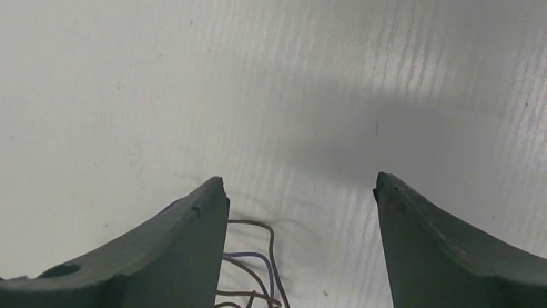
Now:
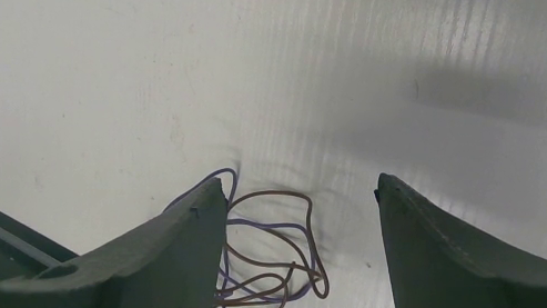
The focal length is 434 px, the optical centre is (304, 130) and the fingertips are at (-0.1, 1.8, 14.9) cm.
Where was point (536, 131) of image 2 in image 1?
[481, 169]
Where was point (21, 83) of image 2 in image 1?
out of view
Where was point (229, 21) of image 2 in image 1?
[198, 54]
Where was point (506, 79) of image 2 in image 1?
[456, 122]
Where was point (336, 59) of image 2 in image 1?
[303, 96]
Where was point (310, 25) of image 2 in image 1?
[278, 62]
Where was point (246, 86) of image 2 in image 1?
[213, 116]
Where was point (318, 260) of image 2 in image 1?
[281, 287]
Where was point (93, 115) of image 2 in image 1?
[47, 138]
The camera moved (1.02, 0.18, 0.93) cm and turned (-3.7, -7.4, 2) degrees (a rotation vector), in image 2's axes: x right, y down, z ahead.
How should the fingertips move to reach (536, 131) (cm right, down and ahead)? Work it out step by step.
Match in image 1: (481, 169)
Lens distortion: small, but the shift is too small to rely on once the turn is undone
Depth by eye ≈ 16.1 cm
Right of the camera = (x - centre x) * depth / focal length = (536 - 304) * 16.1 / 434 = 8.6 cm
Down from the camera = (y - centre y) * depth / focal length = (131 - 130) * 16.1 / 434 = 0.0 cm
From the fingertips = (right, down, depth) - fingertips = (8.6, 0.0, 16.1) - (-0.1, 1.8, 14.9) = (8.7, -1.8, 1.2) cm
Between the fingers? no
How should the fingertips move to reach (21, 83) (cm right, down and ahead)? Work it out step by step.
Match in image 1: out of view, so can't triangulate
Depth by eye ≈ 29.1 cm
Right of the camera = (x - centre x) * depth / focal length = (21 - 304) * 29.1 / 434 = -19.0 cm
Down from the camera = (y - centre y) * depth / focal length = (83 - 130) * 29.1 / 434 = -3.2 cm
From the fingertips = (right, down, depth) - fingertips = (-19.0, -3.2, 29.1) - (-0.1, 1.8, 14.9) = (-18.9, -5.0, 14.2) cm
Between the fingers? no
